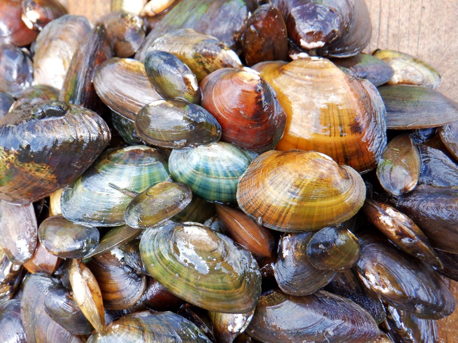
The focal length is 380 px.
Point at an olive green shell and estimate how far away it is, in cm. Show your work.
Pixel: (202, 266)
Endpoints: (142, 237), (258, 296)
Apparent span = √((258 - 142)² + (296 - 237)²) = 130 px
True span ≈ 8.0 cm
Distance = focal length · true span / apparent span = 380 · 8.0 / 130 = 23.4 cm
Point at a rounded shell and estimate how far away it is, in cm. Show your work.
Pixel: (299, 191)
Endpoints: (237, 188), (364, 193)
Apparent span = √((364 - 237)² + (193 - 188)²) = 127 px
True span ≈ 7.8 cm
Distance = focal length · true span / apparent span = 380 · 7.8 / 127 = 23.3 cm
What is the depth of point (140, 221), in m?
0.23
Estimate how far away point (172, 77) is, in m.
0.24
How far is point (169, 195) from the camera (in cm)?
23.1
